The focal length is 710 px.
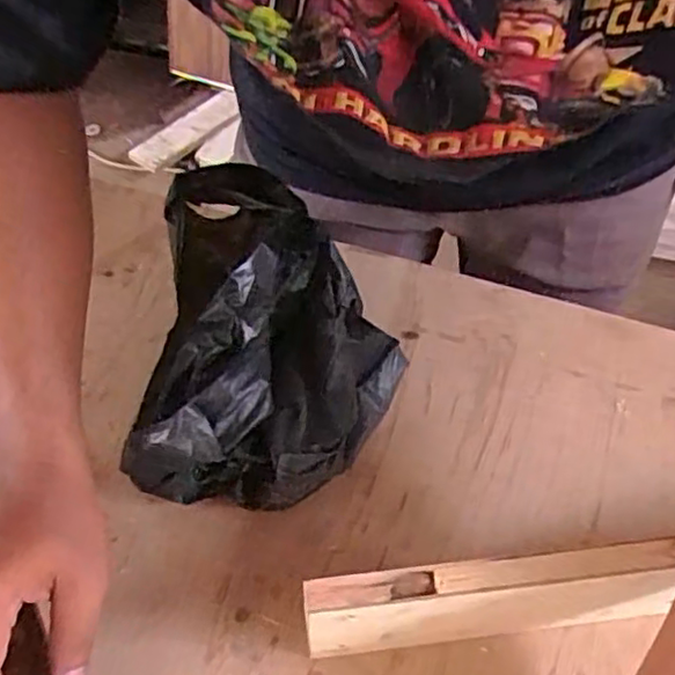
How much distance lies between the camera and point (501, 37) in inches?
12.03

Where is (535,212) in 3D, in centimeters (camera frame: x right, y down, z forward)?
(17.1, -10.5, 64.6)

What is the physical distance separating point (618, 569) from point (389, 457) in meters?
0.174

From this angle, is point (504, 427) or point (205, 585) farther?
point (504, 427)

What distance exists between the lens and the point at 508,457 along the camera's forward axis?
1.602 ft

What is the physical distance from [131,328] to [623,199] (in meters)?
0.416

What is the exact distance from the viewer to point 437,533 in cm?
45.1

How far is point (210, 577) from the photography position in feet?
1.408

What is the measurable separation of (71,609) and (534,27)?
0.339 metres

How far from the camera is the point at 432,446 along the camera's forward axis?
494 mm

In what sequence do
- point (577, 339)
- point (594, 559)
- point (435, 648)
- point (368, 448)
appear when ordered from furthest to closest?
point (577, 339)
point (368, 448)
point (435, 648)
point (594, 559)

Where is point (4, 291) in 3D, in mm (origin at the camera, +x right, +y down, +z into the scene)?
(-186, -25, 398)

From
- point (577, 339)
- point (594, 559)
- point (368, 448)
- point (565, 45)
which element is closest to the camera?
point (565, 45)

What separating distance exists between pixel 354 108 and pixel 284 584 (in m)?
0.280

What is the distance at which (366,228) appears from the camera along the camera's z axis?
26.30 inches

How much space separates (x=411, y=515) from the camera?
0.459 meters

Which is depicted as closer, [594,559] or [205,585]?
[594,559]

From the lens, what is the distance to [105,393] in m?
0.528

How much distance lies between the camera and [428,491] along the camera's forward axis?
1.542 feet

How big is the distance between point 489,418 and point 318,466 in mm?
142

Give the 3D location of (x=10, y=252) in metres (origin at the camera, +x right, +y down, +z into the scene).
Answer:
(-0.183, -0.046, 0.402)

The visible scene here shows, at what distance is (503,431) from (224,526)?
0.207 m

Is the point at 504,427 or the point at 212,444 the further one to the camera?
the point at 504,427
